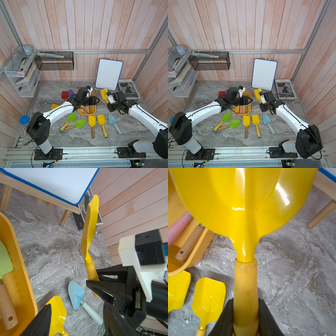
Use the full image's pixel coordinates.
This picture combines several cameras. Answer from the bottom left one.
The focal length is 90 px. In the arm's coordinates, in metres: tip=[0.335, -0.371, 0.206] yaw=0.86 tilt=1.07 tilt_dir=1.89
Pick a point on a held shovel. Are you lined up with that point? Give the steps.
Held shovel: pixel (90, 226)
Where the gripper would land, going straight down: (32, 301)
Error right in the image ≈ 0.023 m
Error up in the image ≈ 0.102 m
Image right, in the arm's axes = (cos(yaw), sin(yaw)) = (cos(0.86), sin(0.86)) = (0.652, 0.758)
Image up, in the arm's axes = (-sin(yaw), cos(yaw)) = (-0.758, 0.652)
Move = error right × image right + error up × image up = 0.023 × (0.652, 0.758) + 0.102 × (-0.758, 0.652) = (-0.062, 0.084) m
Goal = tip + move = (0.335, -0.371) + (-0.062, 0.084) = (0.273, -0.287) m
Distance to move = √((-0.062)² + 0.084²) = 0.104 m
Lined up (within 0.02 m)? 0.104 ≥ 0.02, so no
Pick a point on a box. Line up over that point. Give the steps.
Box: pixel (15, 237)
Where the gripper would land, going straight down: (32, 301)
Error right in the image ≈ -0.053 m
Error up in the image ≈ 0.107 m
Image right, in the arm's axes = (cos(yaw), sin(yaw)) = (cos(0.86), sin(0.86)) = (0.652, 0.758)
Image up, in the arm's axes = (-sin(yaw), cos(yaw)) = (-0.758, 0.652)
Move = error right × image right + error up × image up = -0.053 × (0.652, 0.758) + 0.107 × (-0.758, 0.652) = (-0.116, 0.030) m
Goal = tip + move = (0.335, -0.371) + (-0.116, 0.030) = (0.219, -0.341) m
Distance to move = √((-0.116)² + 0.030²) = 0.120 m
Already lined up (within 0.02 m)? 0.120 ≥ 0.02, so no
